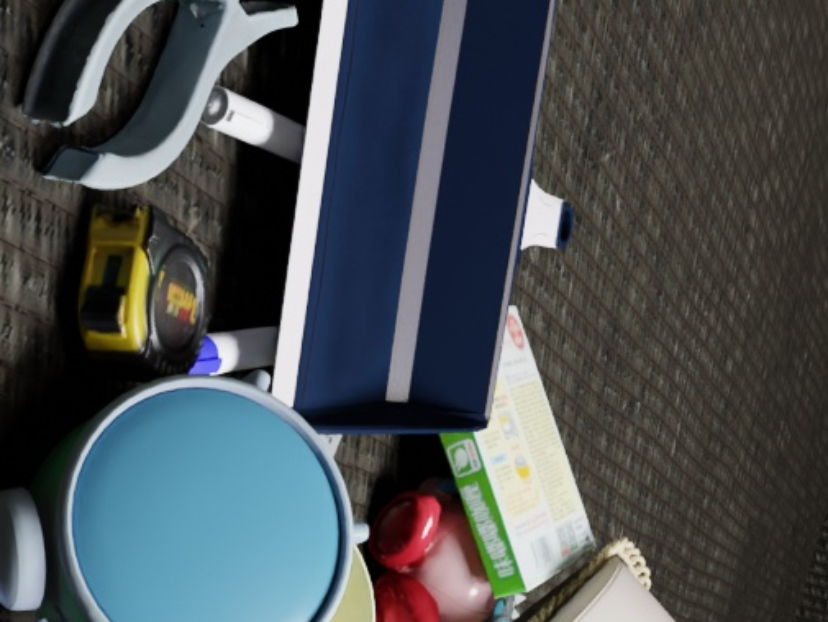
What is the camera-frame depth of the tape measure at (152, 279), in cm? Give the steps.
Opposite edges: (150, 206), (151, 370)
Real size across the line of sight ≈ 6.6 cm
Size in pixels = √((151 - 150)² + (370 - 206)²) = 164 px
Focal length ≈ 1500 px
Depth = focal length · real size / size in pixels = 1500 · 6.6 / 164 = 60.4 cm
